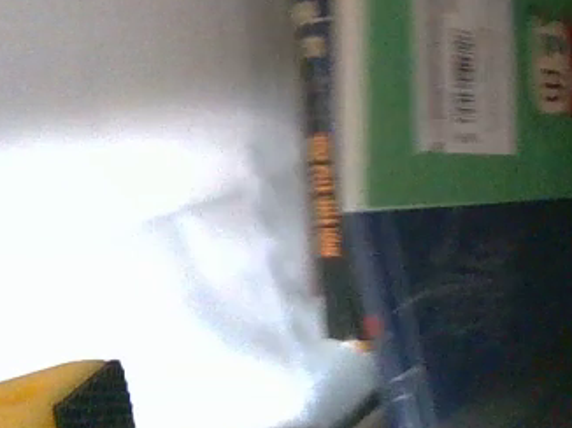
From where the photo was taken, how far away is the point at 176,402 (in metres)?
0.234

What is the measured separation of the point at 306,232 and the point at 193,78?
0.231 ft

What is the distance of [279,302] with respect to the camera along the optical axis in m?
0.257

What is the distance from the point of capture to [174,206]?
23.5 cm

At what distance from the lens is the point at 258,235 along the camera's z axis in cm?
25.3

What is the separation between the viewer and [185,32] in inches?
9.26

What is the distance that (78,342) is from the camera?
0.217 m

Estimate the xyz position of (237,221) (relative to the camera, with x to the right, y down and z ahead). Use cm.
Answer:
(-1.6, 0.2, 24.8)

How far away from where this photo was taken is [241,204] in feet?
0.817

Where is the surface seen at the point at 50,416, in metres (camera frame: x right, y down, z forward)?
(-0.025, 0.022, 0.082)

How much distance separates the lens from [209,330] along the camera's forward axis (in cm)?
24.2

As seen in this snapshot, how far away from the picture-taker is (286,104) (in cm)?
26.0

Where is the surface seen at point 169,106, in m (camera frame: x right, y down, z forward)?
(-0.037, -0.036, 0.232)

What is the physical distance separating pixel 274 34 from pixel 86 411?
192 mm
